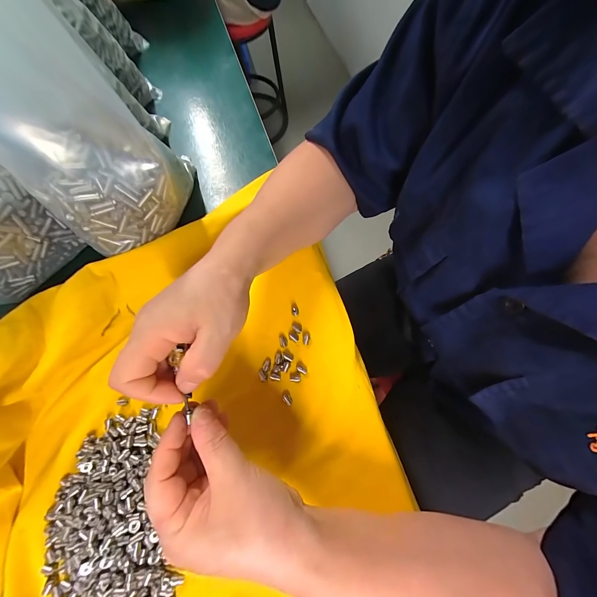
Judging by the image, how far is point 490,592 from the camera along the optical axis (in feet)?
0.527

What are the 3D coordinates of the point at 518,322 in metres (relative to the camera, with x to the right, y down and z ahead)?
(0.156, 0.017, 0.193)

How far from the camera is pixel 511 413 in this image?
0.200m

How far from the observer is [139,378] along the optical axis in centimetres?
15.9

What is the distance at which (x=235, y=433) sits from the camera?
24.1 cm

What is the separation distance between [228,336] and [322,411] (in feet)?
0.419

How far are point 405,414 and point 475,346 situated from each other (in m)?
0.260

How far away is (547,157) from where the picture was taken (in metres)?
0.147

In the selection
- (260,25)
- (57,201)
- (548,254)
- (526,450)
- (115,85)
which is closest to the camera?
(548,254)

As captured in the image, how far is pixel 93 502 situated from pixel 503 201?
1.241 feet

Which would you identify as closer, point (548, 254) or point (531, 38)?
point (531, 38)

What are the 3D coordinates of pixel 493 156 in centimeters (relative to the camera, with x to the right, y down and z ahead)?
(12.2, -8.9, 16.9)

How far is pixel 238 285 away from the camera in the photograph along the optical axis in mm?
192

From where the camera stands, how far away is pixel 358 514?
198 mm

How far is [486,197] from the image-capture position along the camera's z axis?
0.180m

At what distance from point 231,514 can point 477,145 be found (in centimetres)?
27.0

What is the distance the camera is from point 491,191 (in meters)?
0.176

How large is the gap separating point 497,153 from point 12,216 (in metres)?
0.383

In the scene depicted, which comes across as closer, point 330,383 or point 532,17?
point 532,17

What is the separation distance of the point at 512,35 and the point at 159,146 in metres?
0.274

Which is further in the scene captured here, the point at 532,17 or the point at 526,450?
the point at 526,450

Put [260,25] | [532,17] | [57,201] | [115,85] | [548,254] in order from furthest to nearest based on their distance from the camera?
[260,25] > [115,85] > [57,201] > [548,254] > [532,17]

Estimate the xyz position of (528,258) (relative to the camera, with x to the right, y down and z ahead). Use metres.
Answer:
(0.146, -0.025, 0.173)
